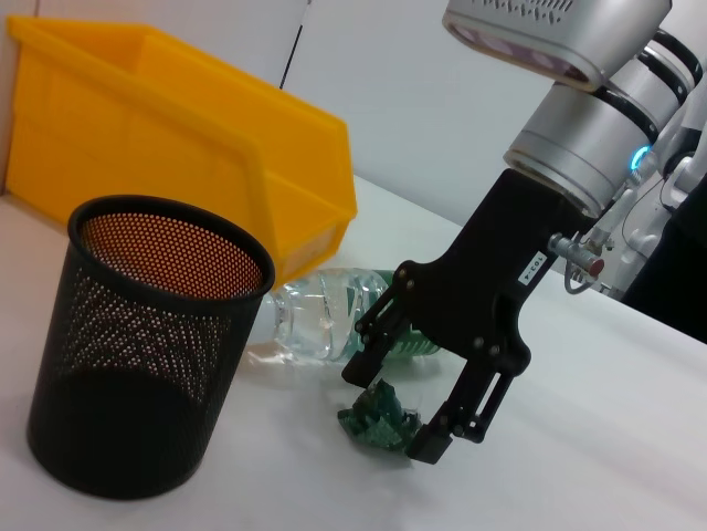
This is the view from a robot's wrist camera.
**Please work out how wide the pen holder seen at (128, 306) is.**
The pen holder seen at (128, 306): about 7.6 cm.

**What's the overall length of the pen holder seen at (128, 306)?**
Somewhere around 13.1 cm.

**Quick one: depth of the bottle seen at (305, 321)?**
Looks like 39.7 cm.

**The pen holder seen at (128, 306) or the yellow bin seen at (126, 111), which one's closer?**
The pen holder, I think.

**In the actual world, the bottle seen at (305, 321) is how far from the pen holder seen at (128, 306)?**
Close to 16.0 cm.

